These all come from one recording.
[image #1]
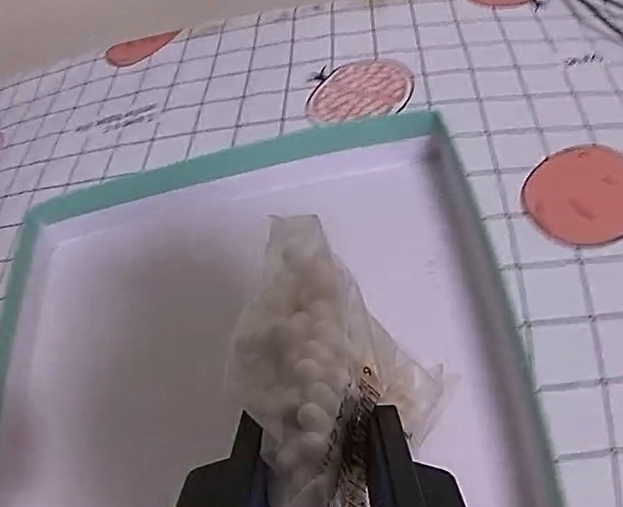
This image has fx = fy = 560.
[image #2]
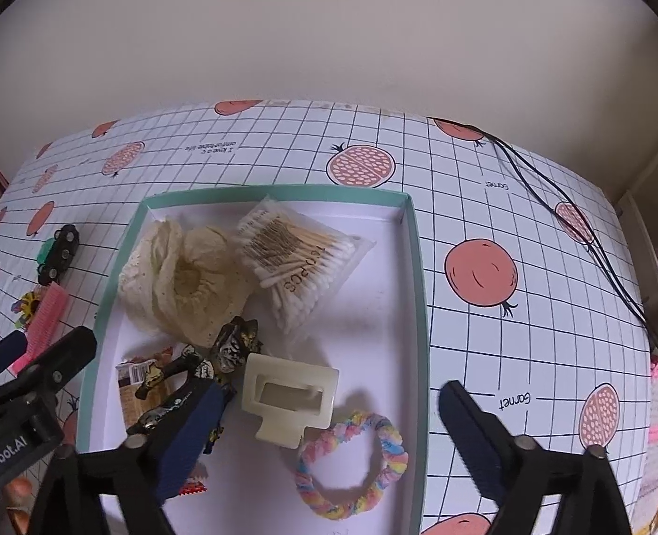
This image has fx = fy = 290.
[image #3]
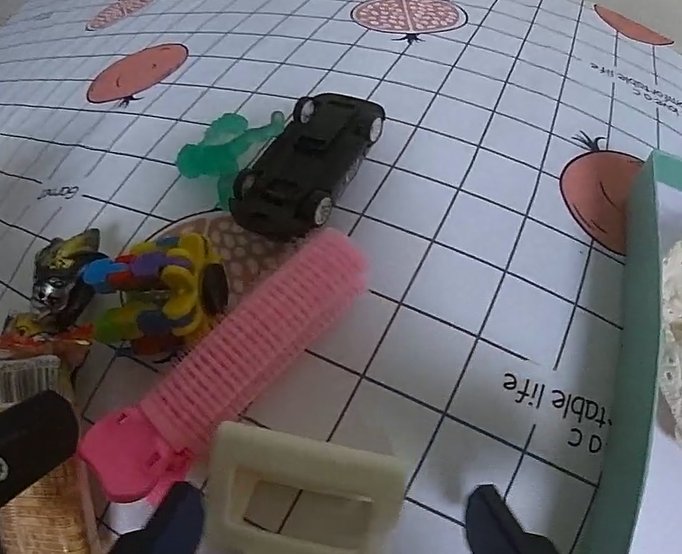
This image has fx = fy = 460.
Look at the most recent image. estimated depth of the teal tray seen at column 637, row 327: 13 centimetres
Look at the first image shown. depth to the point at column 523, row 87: 30 centimetres
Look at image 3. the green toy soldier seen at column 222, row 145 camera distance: 20 centimetres
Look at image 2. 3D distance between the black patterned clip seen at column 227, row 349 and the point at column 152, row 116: 46 centimetres
